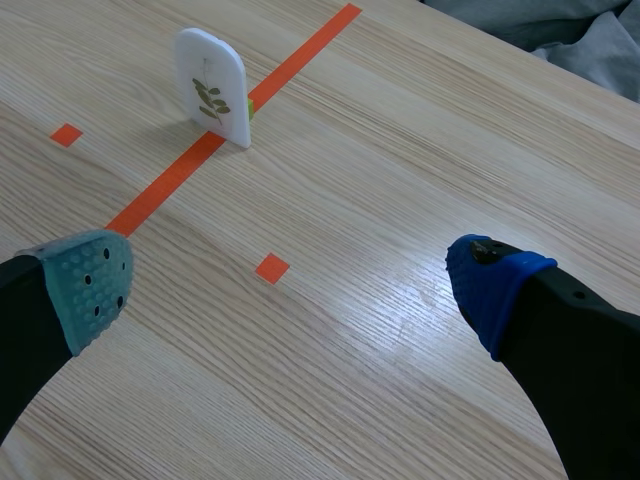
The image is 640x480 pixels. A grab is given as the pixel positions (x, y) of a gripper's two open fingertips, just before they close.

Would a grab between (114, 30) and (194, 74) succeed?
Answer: No

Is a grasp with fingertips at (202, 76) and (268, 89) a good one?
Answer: No

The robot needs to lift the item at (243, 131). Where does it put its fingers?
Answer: [[168, 74], [257, 69]]

